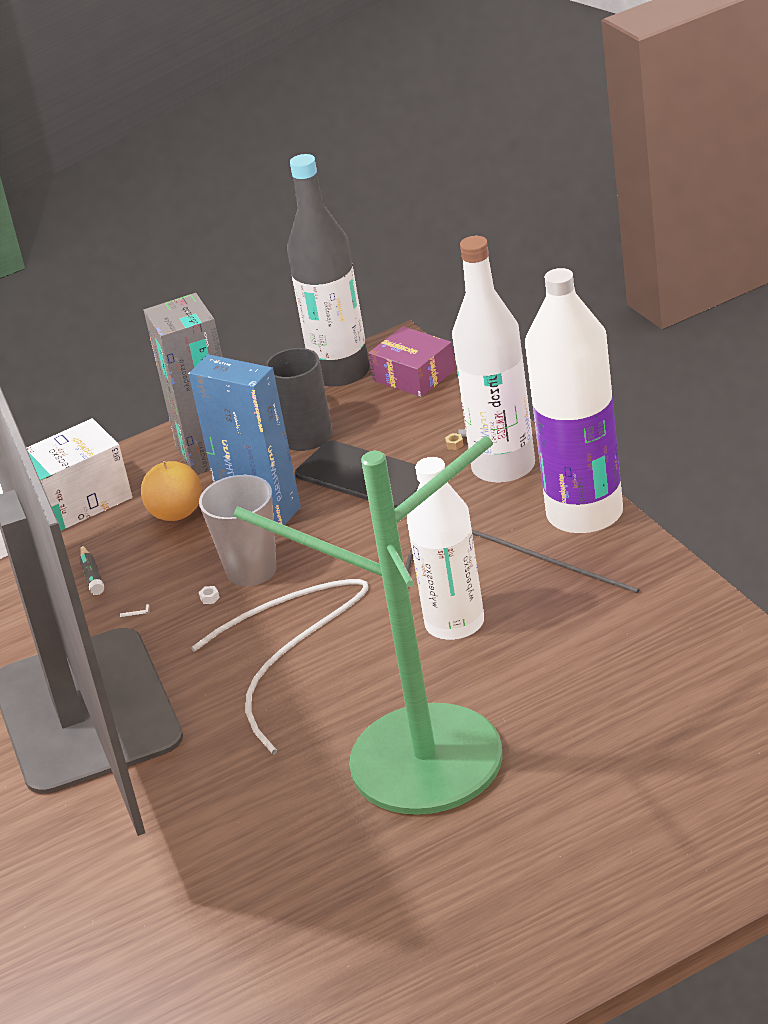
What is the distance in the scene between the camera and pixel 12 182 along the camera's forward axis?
531.0cm

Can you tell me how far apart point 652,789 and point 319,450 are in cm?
71.8

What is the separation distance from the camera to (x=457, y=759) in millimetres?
2295

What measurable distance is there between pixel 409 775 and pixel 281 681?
0.748ft

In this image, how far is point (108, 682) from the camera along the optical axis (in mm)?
2475

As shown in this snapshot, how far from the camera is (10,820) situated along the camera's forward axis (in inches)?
91.97

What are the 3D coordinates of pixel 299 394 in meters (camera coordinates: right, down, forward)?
(-0.101, -0.140, 2.744)

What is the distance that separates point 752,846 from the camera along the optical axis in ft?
7.10

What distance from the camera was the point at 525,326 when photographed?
4.57 metres

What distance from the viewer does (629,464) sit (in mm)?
4147

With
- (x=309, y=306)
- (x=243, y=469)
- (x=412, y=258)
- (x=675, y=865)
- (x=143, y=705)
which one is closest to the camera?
(x=675, y=865)

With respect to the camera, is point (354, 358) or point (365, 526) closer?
point (365, 526)

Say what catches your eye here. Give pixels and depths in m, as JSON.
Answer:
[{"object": "bottle", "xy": [325, 282], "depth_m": 2.806}]

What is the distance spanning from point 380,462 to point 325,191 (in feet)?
10.23

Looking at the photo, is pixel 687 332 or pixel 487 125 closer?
pixel 687 332

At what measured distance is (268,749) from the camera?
2364mm

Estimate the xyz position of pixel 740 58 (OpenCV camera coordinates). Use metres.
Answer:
(0.659, -0.839, 4.254)

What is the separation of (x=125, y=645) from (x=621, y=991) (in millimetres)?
741
